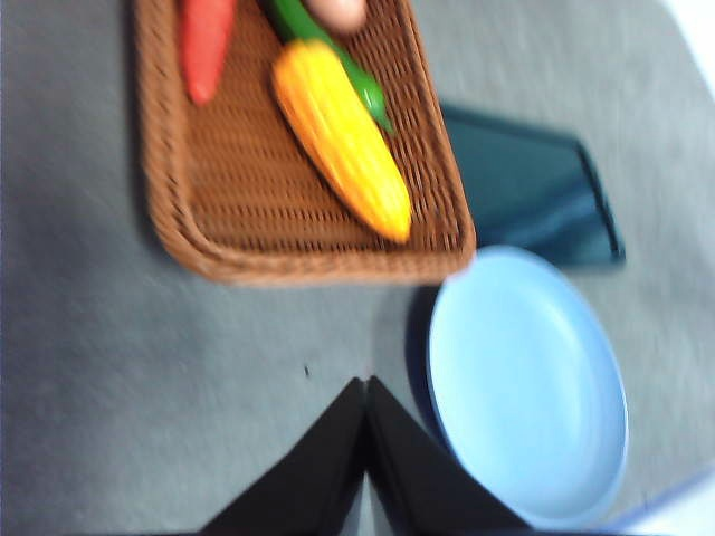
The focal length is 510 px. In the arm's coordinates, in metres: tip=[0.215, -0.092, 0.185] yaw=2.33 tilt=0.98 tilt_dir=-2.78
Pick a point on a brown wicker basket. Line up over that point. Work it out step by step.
Brown wicker basket: pixel (180, 213)
Where the gripper would land: (196, 477)
Error right in the image ≈ -0.040 m
Error up in the image ≈ 0.099 m
Image right, in the arm's axes = (cos(yaw), sin(yaw)) = (cos(2.33), sin(2.33)) = (-0.688, 0.725)
Image up, in the arm's axes = (-sin(yaw), cos(yaw)) = (-0.725, -0.688)
Move = error right × image right + error up × image up = -0.040 × (-0.688, 0.725) + 0.099 × (-0.725, -0.688) = (-0.044, -0.097) m
Target = tip + move = (0.215, -0.092) + (-0.044, -0.097) = (0.171, -0.189) m
Distance to move = √((-0.044)² + (-0.097)²) = 0.107 m
Lined up already (within 0.02 m)? 0.107 ≥ 0.02, so no
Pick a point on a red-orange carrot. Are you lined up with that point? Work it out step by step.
Red-orange carrot: pixel (207, 46)
Where the gripper would land: (196, 477)
Error right in the image ≈ -0.043 m, ignoring height (the point only appears right of the landing spot because of the viewpoint)
Error up in the image ≈ 0.234 m
Image right, in the arm's axes = (cos(yaw), sin(yaw)) = (cos(2.33), sin(2.33)) = (-0.688, 0.725)
Image up, in the arm's axes = (-sin(yaw), cos(yaw)) = (-0.725, -0.688)
Move = error right × image right + error up × image up = -0.043 × (-0.688, 0.725) + 0.234 × (-0.725, -0.688) = (-0.140, -0.192) m
Target = tip + move = (0.215, -0.092) + (-0.140, -0.192) = (0.075, -0.284) m
Distance to move = √((-0.140)² + (-0.192)²) = 0.238 m
Lined up (within 0.02 m)? 0.238 ≥ 0.02, so no
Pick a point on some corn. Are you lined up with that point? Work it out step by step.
Corn: pixel (341, 136)
Where the gripper would land: (196, 477)
Error right in the image ≈ 0.043 m
Error up in the image ≈ 0.192 m
Image right, in the arm's axes = (cos(yaw), sin(yaw)) = (cos(2.33), sin(2.33)) = (-0.688, 0.725)
Image up, in the arm's axes = (-sin(yaw), cos(yaw)) = (-0.725, -0.688)
Move = error right × image right + error up × image up = 0.043 × (-0.688, 0.725) + 0.192 × (-0.725, -0.688) = (-0.169, -0.101) m
Target = tip + move = (0.215, -0.092) + (-0.169, -0.101) = (0.046, -0.193) m
Distance to move = √((-0.169)² + (-0.101)²) = 0.197 m
Lined up (within 0.02 m)? 0.197 ≥ 0.02, so no
